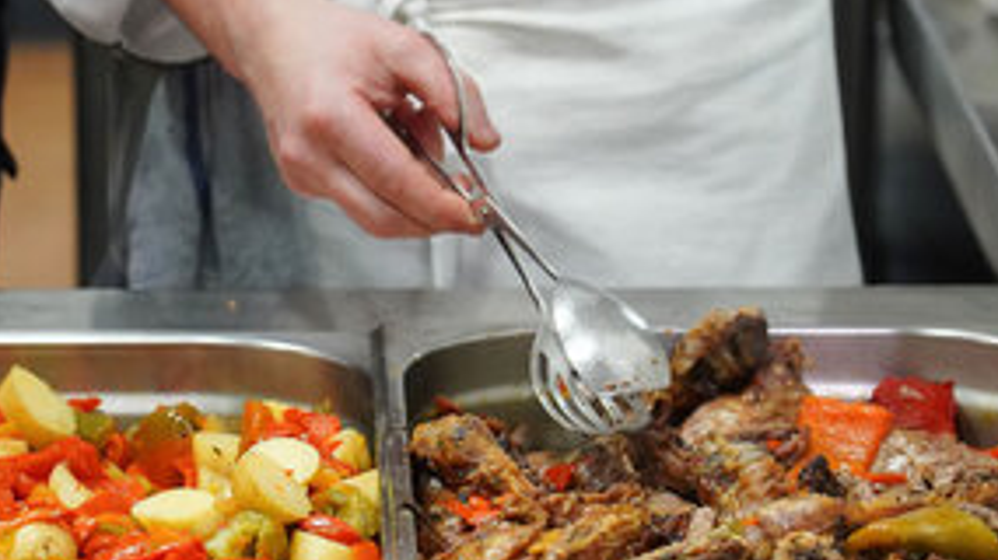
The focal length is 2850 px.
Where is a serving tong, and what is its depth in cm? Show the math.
Location: (572, 309)
Edge pixels: (425, 33), (635, 428)
Size in the image = √((635 − 425)² + (428 − 33)²) = 447 px
True size ≈ 19.7 cm
Depth = focal length × true size ÷ size in the image = 2850 × 19.7 ÷ 447 = 125.6 cm
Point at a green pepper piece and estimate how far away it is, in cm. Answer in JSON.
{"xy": [933, 537], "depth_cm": 115.5}
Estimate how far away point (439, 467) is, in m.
1.23
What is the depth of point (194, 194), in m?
1.62
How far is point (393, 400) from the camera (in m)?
1.27
